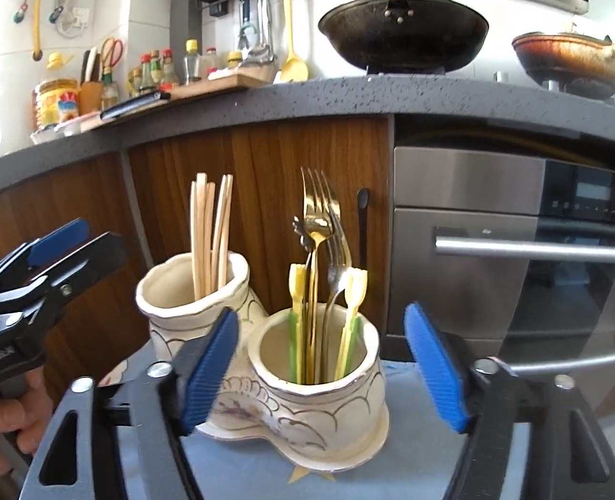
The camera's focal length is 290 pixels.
[INFO] distance camera to pixel x=123, y=162: 18.2 in
[INFO] sensor-to-pixel x=418, y=34 distance: 14.4 in
[INFO] distance camera to pixel x=199, y=457: 7.8 in
